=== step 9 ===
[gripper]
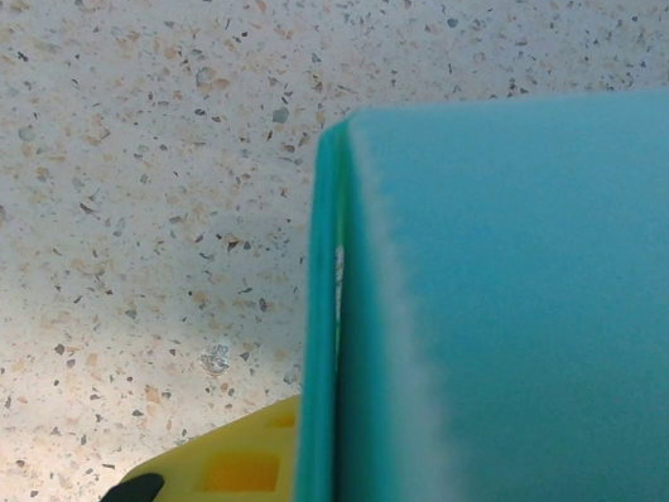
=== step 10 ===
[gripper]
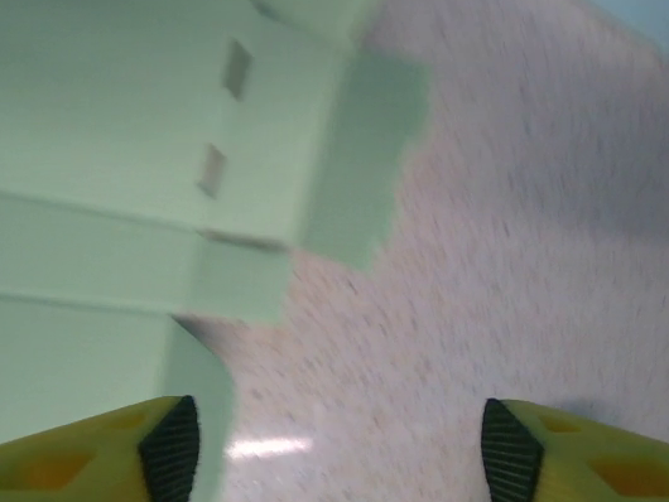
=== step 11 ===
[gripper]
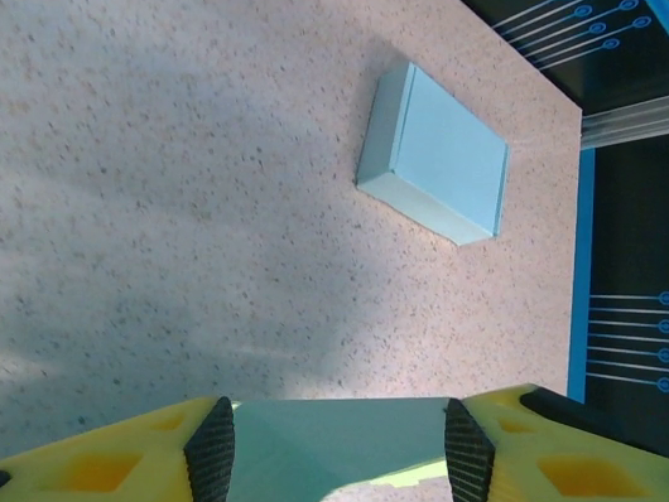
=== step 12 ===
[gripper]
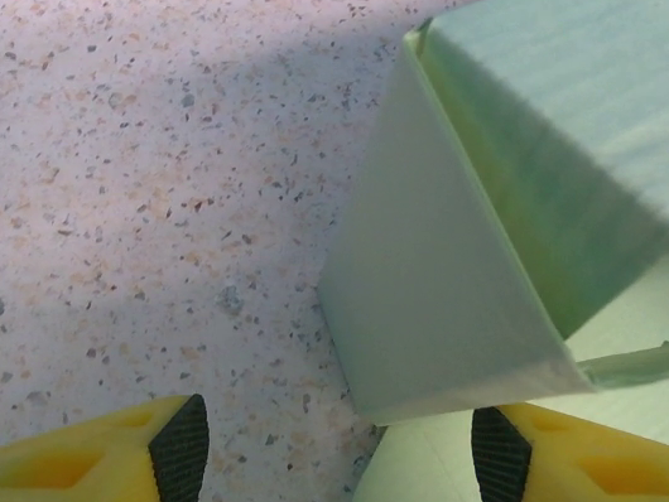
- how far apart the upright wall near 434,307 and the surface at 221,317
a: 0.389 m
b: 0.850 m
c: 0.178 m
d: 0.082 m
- d
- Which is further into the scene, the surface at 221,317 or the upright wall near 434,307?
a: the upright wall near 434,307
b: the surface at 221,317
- b
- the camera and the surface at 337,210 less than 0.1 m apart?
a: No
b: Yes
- a
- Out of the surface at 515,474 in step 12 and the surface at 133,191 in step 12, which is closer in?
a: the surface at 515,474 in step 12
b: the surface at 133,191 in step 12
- a
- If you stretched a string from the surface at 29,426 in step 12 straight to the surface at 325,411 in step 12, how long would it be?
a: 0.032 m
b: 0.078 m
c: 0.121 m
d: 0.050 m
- b
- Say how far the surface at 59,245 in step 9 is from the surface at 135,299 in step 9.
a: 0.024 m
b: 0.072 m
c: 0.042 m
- a
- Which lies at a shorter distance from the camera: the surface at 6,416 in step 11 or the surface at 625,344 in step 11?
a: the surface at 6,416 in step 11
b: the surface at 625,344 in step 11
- a
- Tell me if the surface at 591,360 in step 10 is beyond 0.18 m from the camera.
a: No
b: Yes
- b
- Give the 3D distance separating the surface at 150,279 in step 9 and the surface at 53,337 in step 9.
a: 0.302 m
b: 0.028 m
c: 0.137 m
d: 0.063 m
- b
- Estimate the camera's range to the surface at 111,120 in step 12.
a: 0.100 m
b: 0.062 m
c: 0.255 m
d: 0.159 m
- d
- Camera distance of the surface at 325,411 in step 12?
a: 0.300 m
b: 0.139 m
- b
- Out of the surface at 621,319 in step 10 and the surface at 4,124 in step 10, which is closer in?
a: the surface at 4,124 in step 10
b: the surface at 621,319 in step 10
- a
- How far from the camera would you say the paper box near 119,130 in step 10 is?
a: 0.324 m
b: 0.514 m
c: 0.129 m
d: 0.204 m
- d
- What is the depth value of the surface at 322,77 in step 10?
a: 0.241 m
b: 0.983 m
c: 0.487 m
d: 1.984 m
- a
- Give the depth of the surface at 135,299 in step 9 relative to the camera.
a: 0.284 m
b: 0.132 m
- b
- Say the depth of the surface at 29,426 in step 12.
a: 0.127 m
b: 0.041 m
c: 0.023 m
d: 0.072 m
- a
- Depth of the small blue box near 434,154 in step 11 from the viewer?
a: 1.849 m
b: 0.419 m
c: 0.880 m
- b
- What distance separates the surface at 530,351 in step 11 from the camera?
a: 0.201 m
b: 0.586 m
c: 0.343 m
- b
